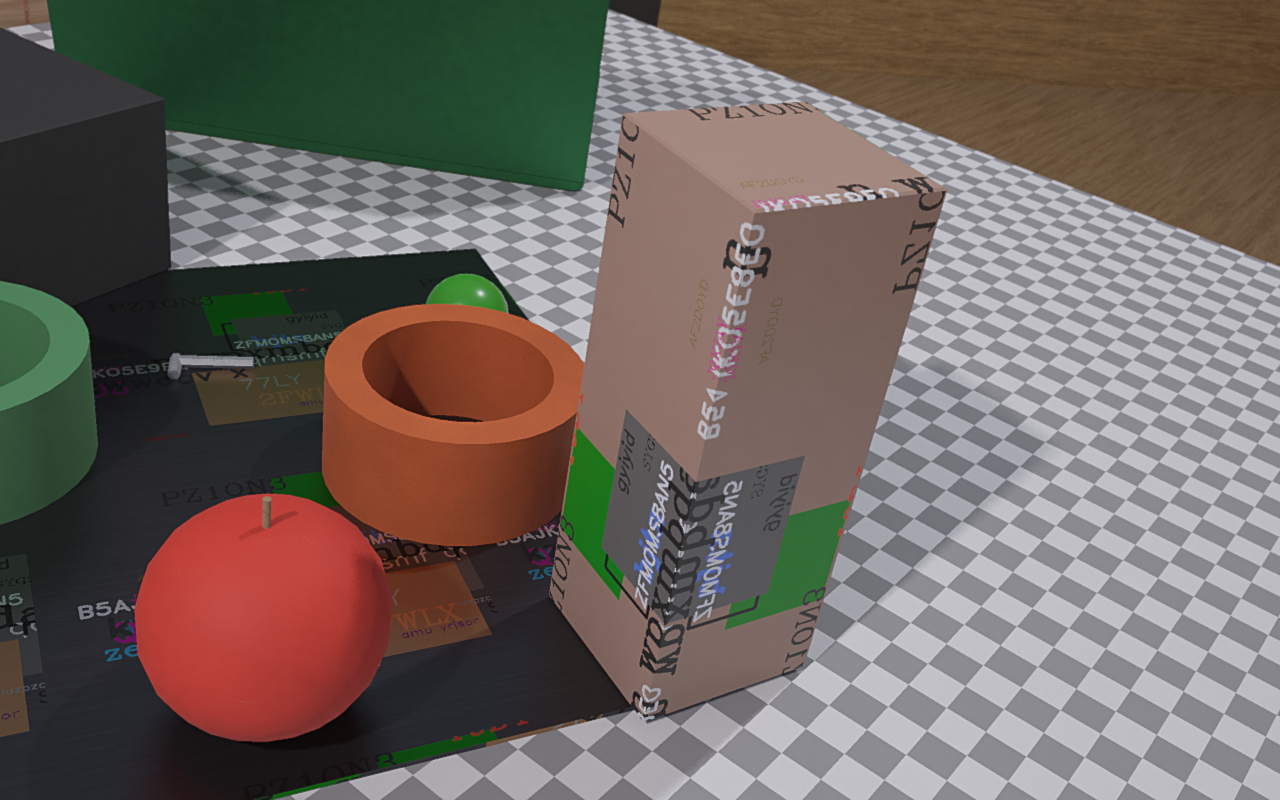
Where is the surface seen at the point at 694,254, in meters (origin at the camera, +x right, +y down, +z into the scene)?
(0.015, -0.041, 0.365)

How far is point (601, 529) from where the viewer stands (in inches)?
17.34

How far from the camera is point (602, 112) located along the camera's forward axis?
0.931 metres

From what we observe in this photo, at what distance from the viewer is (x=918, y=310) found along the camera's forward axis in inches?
29.15

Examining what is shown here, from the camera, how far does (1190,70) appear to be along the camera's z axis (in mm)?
3692

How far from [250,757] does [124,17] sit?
50.3 cm

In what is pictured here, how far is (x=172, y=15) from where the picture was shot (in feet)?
2.425

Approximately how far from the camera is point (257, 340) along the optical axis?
603 mm

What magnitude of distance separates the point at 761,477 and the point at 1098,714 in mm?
180

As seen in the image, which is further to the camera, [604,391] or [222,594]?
[604,391]

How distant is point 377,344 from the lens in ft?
1.739

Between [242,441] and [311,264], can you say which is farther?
[311,264]

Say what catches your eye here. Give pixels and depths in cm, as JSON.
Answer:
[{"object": "laptop", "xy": [364, 76], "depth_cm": 75.9}]

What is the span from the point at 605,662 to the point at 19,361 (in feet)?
0.881

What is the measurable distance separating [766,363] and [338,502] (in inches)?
8.44

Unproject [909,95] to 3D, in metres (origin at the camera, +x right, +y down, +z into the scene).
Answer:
(0.685, -0.774, 3.311)

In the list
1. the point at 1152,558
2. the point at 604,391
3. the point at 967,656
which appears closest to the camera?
the point at 604,391

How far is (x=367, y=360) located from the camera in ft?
1.720
